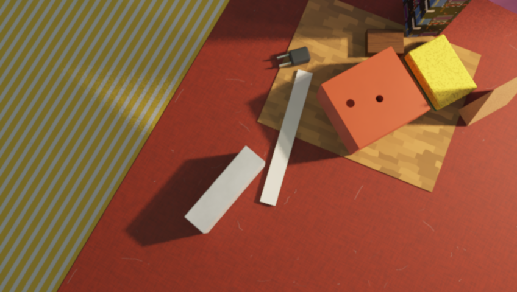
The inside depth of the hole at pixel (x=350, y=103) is 0.3 inches.
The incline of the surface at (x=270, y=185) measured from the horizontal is 0°.
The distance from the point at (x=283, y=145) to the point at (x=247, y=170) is 3.2 inches.
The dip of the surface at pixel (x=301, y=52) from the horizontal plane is 1°.
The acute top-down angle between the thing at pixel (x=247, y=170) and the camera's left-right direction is 50°.
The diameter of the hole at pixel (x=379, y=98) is 0.4 inches.
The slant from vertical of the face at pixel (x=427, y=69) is 90°.
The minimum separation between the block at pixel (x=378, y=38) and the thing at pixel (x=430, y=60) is 0.2 inches.
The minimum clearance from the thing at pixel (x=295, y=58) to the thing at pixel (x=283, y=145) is 0.2 inches.
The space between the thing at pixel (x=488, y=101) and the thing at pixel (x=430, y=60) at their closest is 0.5 inches.
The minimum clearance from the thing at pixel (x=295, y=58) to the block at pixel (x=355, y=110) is 1.9 inches.
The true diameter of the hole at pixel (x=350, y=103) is 0.5 inches.
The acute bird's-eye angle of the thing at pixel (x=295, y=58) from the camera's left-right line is 15°.
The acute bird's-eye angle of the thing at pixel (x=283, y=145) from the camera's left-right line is 74°.
